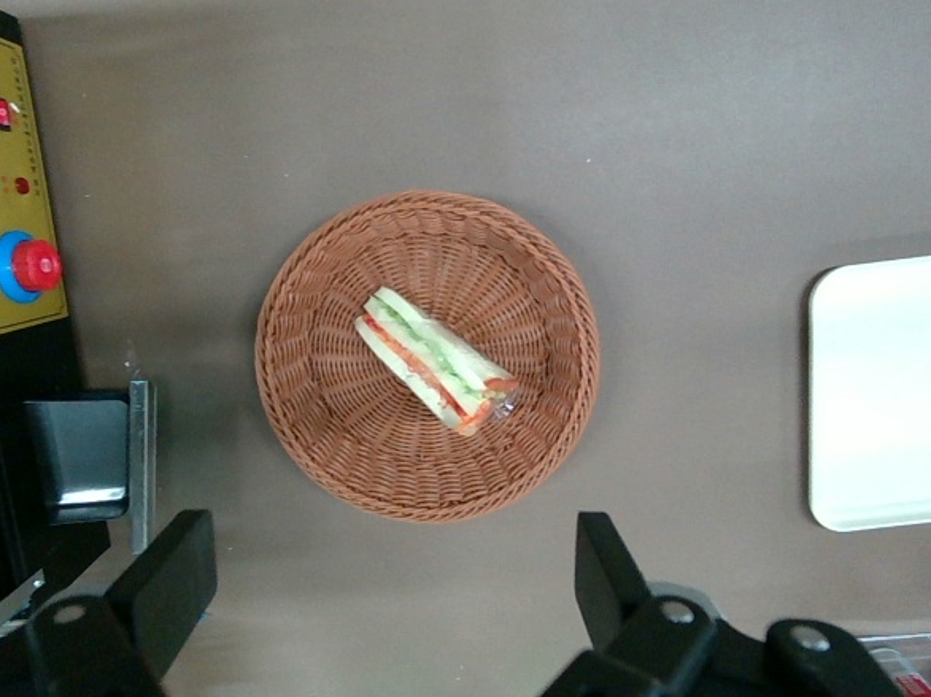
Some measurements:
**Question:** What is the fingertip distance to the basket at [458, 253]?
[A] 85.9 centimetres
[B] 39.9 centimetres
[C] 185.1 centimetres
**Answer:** [B]

